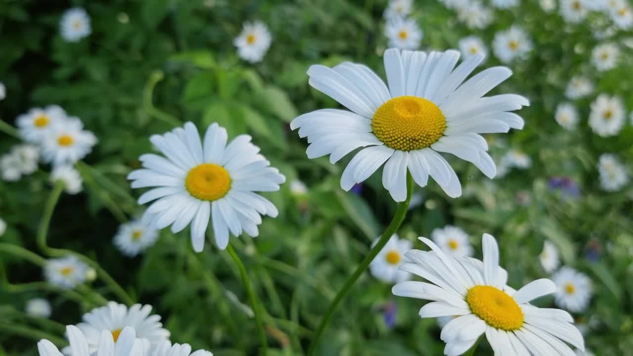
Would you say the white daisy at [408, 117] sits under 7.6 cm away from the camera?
nope

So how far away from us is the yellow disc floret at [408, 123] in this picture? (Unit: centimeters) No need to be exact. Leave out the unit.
15

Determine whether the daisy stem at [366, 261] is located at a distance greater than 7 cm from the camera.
yep

